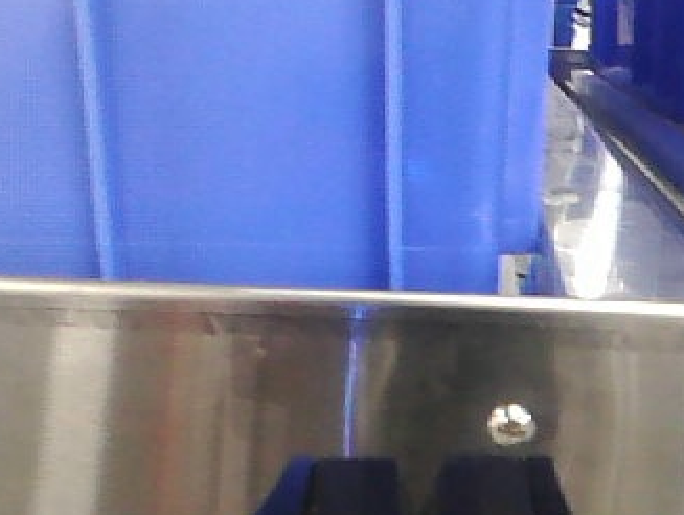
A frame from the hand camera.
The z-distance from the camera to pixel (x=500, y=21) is 223 millimetres.
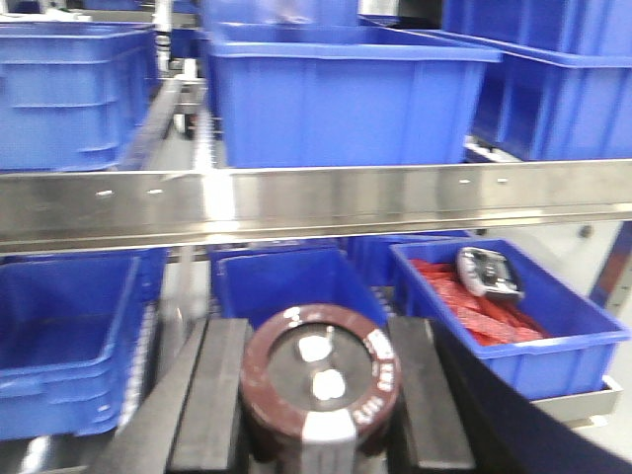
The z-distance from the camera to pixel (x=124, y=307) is 951 millimetres.
